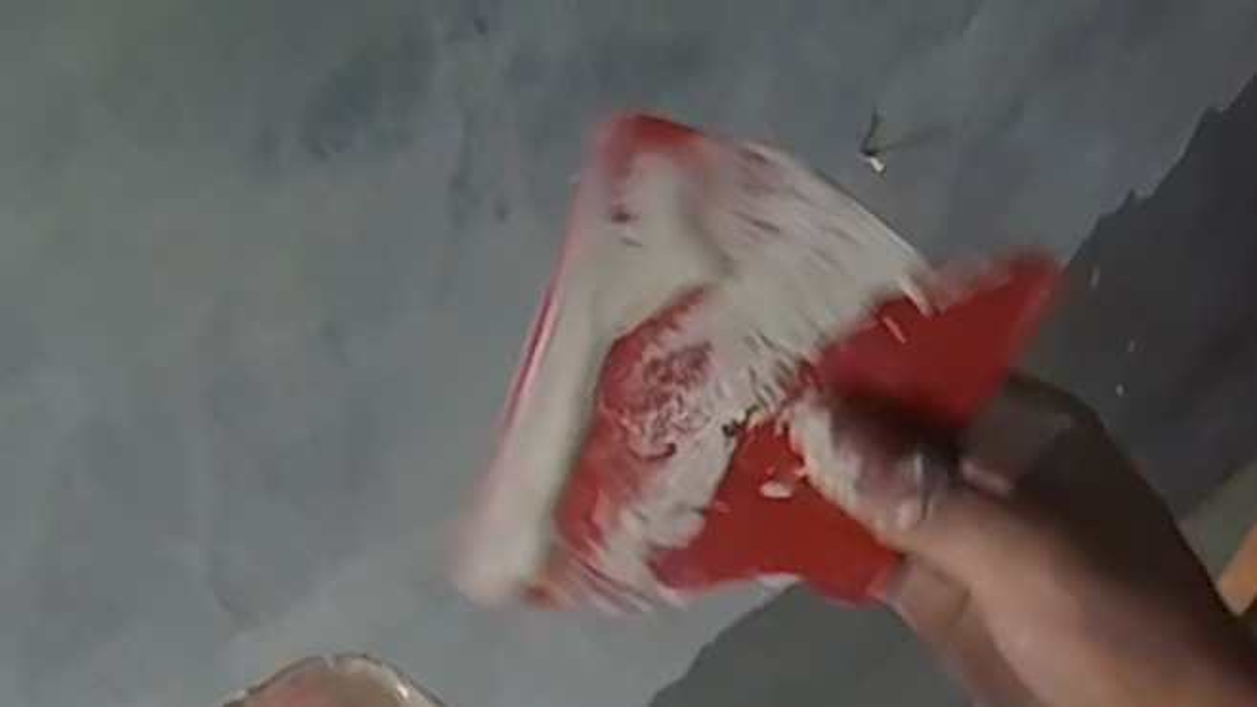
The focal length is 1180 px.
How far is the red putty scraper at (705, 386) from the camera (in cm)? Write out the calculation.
Edge pixels: (773, 147), (617, 613)
Physical size ≈ 11.0 cm
Apparent size = √((773 − 617)² + (613 − 147)²) = 491 px
Distance = focal length × physical size / apparent size = 1180 × 11.0 / 491 = 26.4 cm
